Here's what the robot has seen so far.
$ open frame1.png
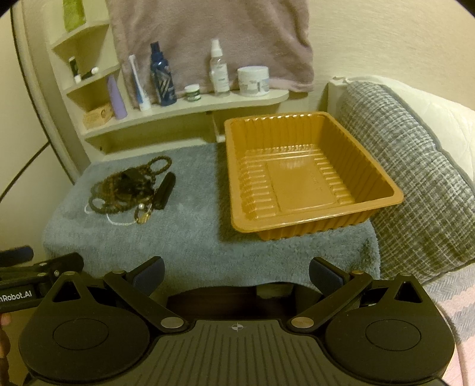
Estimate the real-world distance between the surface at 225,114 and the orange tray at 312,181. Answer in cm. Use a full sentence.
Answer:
Going straight from the surface at 225,114 to the orange tray at 312,181 covers 22.8 cm.
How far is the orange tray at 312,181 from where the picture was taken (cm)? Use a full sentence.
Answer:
The image puts the orange tray at 312,181 at a depth of 33.8 cm.
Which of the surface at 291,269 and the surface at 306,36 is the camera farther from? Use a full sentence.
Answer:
Comparing the surface at 291,269 with the surface at 306,36, the object at greater depth is the surface at 306,36.
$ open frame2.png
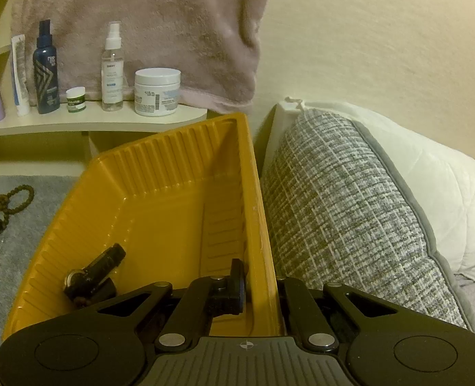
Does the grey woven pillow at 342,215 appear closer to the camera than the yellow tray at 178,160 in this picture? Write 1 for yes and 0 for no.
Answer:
1
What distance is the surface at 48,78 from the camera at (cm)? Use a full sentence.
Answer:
From where the picture was taken, the surface at 48,78 is about 26.7 cm away.
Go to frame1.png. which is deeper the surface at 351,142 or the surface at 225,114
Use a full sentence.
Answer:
Between the surface at 351,142 and the surface at 225,114, the object deeper in the scene is the surface at 225,114.
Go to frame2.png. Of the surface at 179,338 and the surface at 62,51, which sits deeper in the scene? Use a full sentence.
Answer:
Ranking the surface at 179,338 and the surface at 62,51 by depth, the farther comes out as the surface at 62,51.
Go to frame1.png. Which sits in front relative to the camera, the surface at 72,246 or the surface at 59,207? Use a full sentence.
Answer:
For the surface at 72,246 versus the surface at 59,207, closer to the camera is the surface at 72,246.
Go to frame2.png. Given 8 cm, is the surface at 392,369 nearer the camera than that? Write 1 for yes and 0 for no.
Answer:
1
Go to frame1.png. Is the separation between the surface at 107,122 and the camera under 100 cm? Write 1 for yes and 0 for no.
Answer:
1
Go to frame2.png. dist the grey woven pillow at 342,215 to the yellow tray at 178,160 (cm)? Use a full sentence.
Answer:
The grey woven pillow at 342,215 and the yellow tray at 178,160 sit about 19.3 cm from each other.
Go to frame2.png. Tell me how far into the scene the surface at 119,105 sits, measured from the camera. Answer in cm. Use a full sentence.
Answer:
From where the picture was taken, the surface at 119,105 is about 31.4 cm away.
